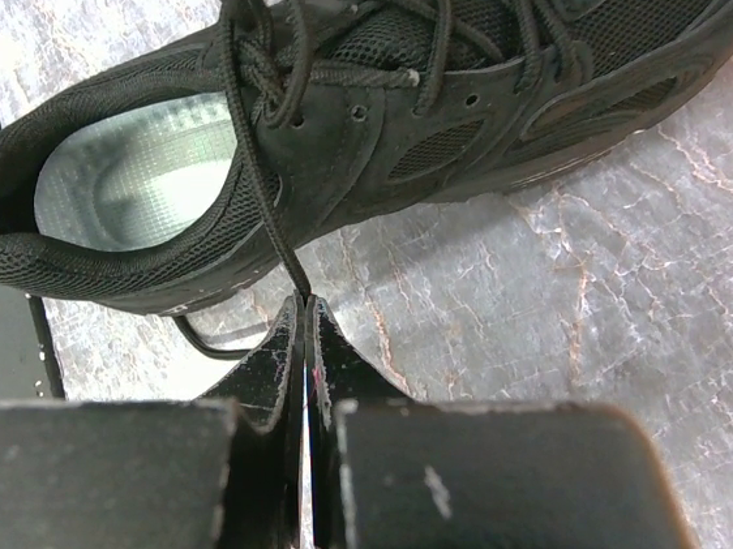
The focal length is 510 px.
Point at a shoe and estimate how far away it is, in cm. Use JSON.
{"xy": [481, 59], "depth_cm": 13.2}
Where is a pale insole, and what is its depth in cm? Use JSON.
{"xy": [137, 174], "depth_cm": 19.3}
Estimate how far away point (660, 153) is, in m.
0.205
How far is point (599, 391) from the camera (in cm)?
21.0
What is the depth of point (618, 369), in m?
0.208
